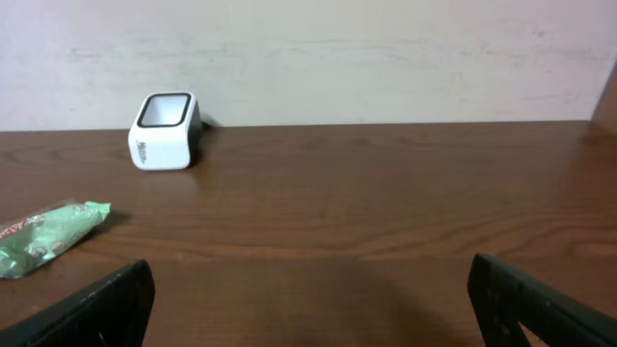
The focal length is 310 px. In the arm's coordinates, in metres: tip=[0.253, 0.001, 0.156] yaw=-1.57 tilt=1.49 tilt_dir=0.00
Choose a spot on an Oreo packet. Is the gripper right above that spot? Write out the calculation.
Oreo packet: at (43, 234)
Where the gripper would land: below the picture
Offset right in the picture ≈ -0.276 m
Offset up in the picture ≈ 0.178 m
Picture right, in the arm's axes = (cos(yaw), sin(yaw)) = (cos(-1.57), sin(-1.57)) = (0.001, -1.000)
Picture up, in the arm's axes = (-sin(yaw), cos(yaw)) = (1.000, 0.001)
Move = offset right × picture right + offset up × picture up = -0.276 × (0.001, -1.000) + 0.178 × (1.000, 0.001) = (0.178, 0.276) m
Goal = tip + move = (0.253, 0.001) + (0.178, 0.276) = (0.431, 0.277) m
Length of the move = √(0.178² + 0.276²) = 0.328 m
Lined up (within 0.02 m)? 0.328 ≥ 0.02, so no
